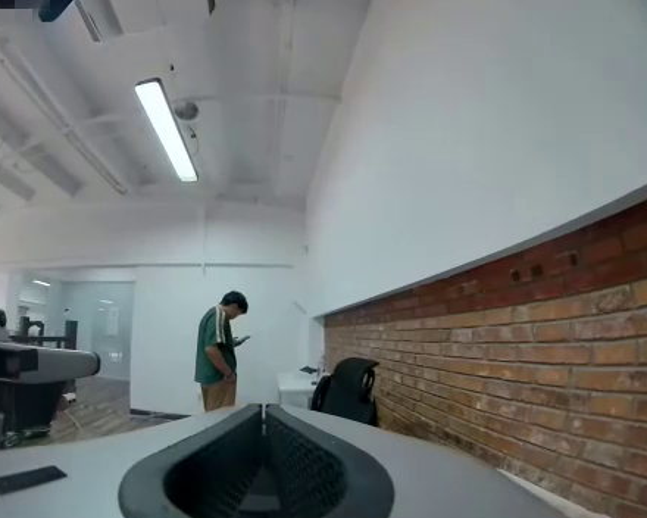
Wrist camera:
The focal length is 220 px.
Seen from the camera, point (302, 373) lies at a depth of 2.17 metres.
Seen from the camera, point (261, 398) lies at a depth of 2.35 metres.
Point (243, 430) appears at a camera distance of 0.08 metres.
The camera sees point (222, 212) at a depth of 3.08 metres.
